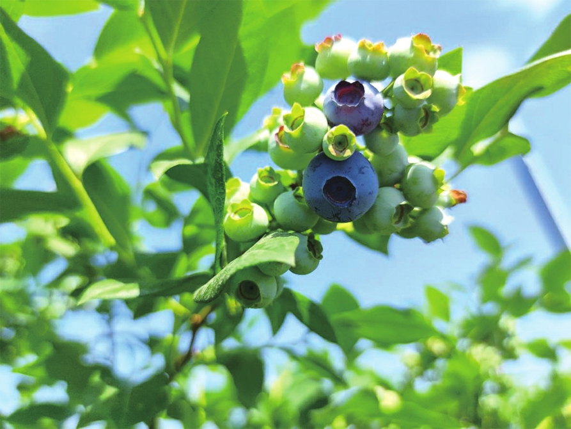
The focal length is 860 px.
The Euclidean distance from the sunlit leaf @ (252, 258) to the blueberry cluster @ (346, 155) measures 38 mm.
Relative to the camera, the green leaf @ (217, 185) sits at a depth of 179 mm.
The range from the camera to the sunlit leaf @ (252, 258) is 157 mm.
